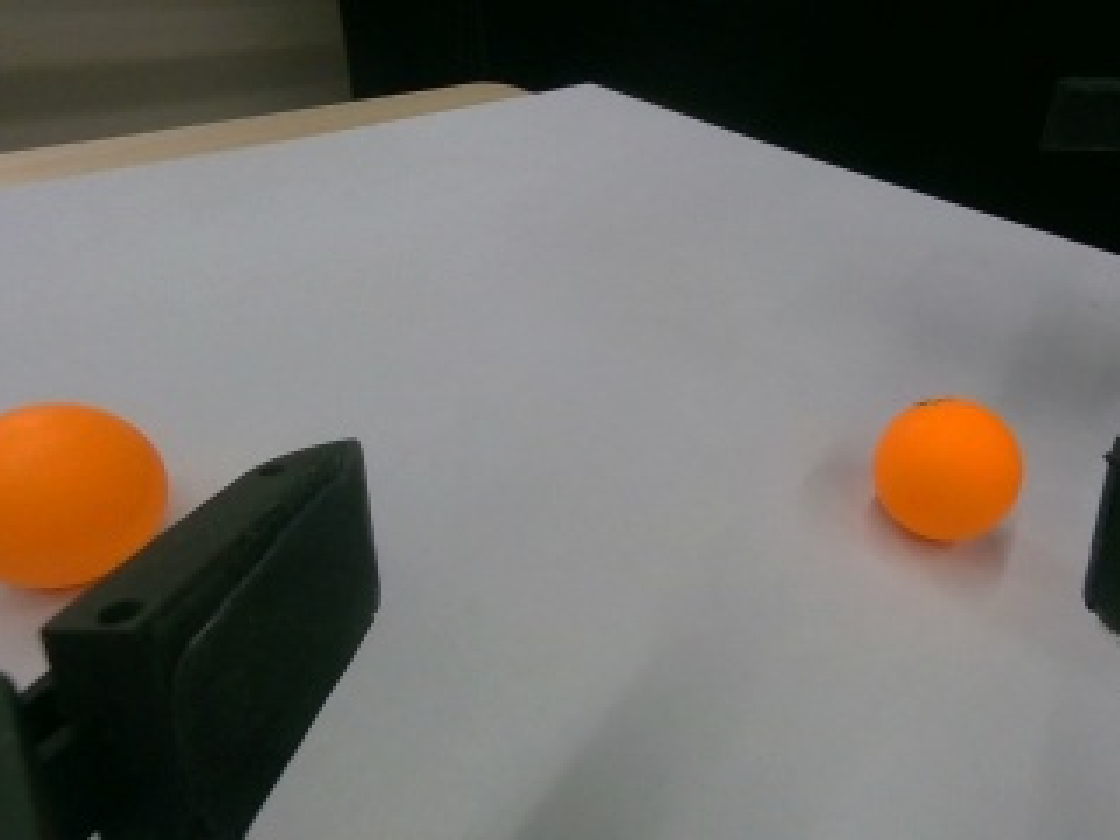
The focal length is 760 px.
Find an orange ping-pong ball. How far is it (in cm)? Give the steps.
Location: (50, 481)
Edges: (49, 404), (49, 586)
Span in pixels = 586 - 404 = 182 px
Physical span ≈ 3.8 cm
Distance from the camera = focal length × physical span / span in pixels = 760 × 3.8 / 182 = 15.9 cm
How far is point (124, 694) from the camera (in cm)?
5.4
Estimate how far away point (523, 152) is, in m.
0.43
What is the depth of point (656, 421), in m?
0.25
